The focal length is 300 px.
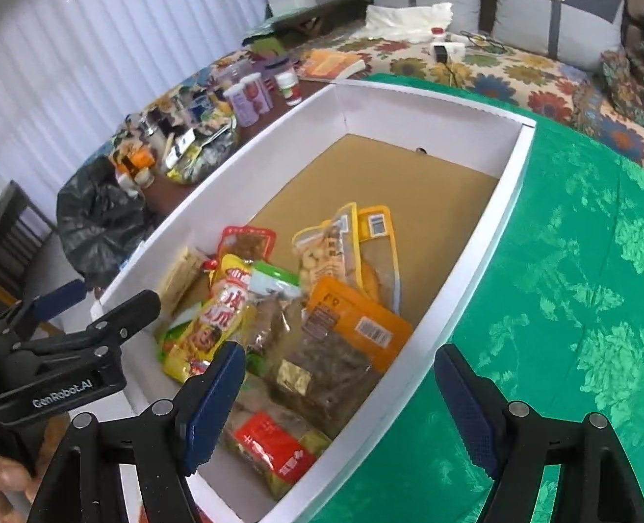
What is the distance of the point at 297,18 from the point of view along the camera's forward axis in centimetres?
113.5

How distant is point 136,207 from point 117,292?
0.351 metres

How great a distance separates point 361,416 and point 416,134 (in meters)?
0.365

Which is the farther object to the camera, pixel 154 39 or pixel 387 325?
pixel 154 39

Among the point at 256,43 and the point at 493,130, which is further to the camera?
the point at 256,43

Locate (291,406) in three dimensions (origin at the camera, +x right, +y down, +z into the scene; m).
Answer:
(-0.030, 0.134, 0.257)

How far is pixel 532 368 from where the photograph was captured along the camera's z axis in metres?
0.219

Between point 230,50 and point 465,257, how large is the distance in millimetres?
3263

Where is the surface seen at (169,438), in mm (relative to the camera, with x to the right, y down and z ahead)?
(-43, 49, 66)

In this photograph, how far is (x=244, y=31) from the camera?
7.698 ft

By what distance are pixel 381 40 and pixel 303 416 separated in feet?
4.275

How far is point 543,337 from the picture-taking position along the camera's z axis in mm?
230

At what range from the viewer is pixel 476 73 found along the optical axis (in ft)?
2.233

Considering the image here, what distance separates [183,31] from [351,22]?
1.857 metres

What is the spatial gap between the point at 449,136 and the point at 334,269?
230 millimetres

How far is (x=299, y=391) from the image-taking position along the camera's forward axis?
258 millimetres

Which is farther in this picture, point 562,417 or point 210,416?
point 562,417

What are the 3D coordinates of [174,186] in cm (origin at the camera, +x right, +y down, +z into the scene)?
(-39.8, -20.3, 73.0)

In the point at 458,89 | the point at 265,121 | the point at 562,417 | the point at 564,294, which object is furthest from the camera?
the point at 265,121

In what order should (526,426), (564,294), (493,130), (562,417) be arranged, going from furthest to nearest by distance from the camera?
1. (493,130)
2. (564,294)
3. (562,417)
4. (526,426)

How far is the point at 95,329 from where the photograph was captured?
0.460 feet

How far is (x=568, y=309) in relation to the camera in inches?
9.22

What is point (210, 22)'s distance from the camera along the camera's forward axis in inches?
82.20
